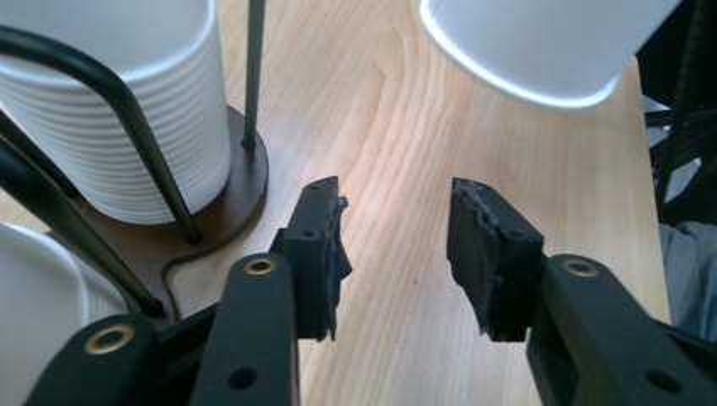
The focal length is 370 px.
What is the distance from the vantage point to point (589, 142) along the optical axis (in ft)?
1.03

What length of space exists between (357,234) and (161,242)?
10.5 centimetres

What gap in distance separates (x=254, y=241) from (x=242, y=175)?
3.8 centimetres

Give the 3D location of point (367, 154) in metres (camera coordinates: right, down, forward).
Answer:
(0.006, -0.033, 0.250)

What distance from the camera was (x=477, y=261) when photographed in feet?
0.30

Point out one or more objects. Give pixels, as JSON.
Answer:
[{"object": "dark round-based wire cup rack", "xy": [212, 212]}]

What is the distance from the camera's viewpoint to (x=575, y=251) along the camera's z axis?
0.837 feet

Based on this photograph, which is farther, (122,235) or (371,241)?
(371,241)

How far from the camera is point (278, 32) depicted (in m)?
0.28

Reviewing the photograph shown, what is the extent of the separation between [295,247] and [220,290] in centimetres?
13.1

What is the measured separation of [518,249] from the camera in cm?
7.6

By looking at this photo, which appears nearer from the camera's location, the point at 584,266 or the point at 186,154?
the point at 584,266

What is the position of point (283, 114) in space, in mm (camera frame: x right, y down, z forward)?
(-51, -60, 249)

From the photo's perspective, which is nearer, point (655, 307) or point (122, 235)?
point (122, 235)

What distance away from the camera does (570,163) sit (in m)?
0.29

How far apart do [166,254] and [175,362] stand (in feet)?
0.43

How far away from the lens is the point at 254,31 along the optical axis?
0.495ft

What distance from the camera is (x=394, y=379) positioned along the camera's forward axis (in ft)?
0.62
